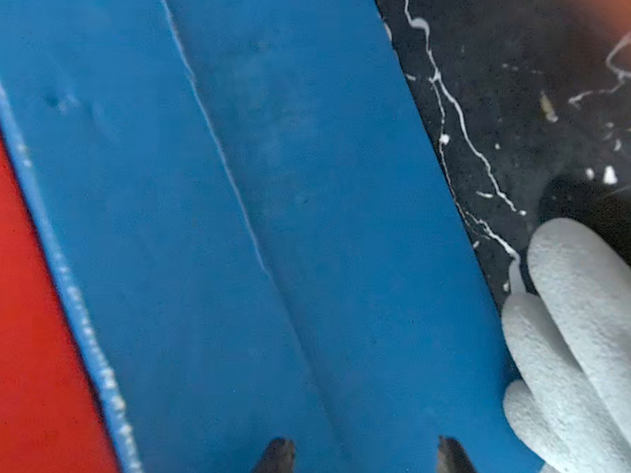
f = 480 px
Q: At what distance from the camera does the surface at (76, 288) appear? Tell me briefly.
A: About 91 mm from the camera.
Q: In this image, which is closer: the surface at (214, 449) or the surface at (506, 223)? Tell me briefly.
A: That's the surface at (214, 449).
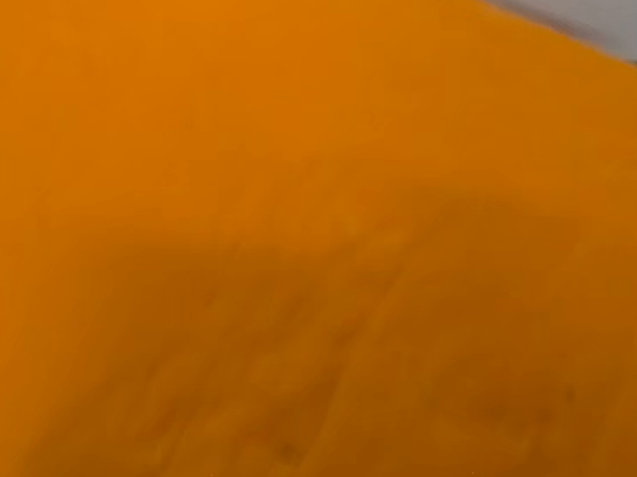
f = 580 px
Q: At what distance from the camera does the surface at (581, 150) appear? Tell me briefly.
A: About 124 mm from the camera.
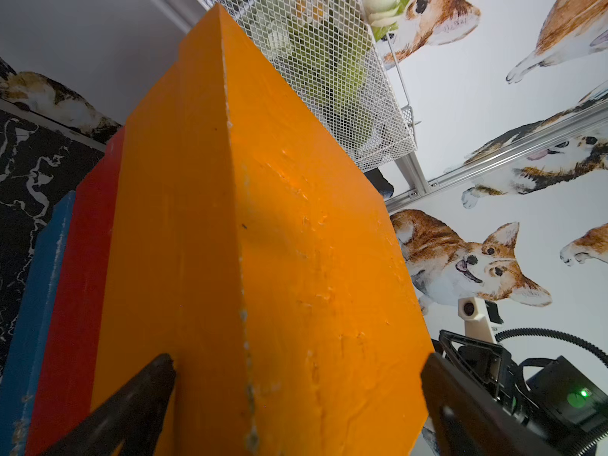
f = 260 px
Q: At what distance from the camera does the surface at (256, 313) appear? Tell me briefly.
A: About 87 mm from the camera.
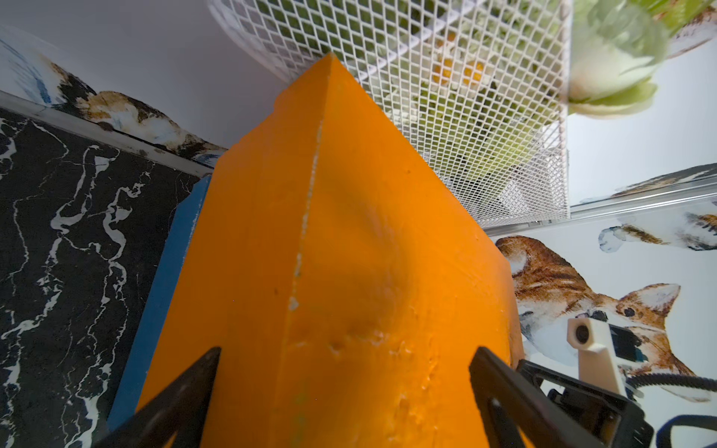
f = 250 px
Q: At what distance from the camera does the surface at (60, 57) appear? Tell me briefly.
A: About 266 mm from the camera.
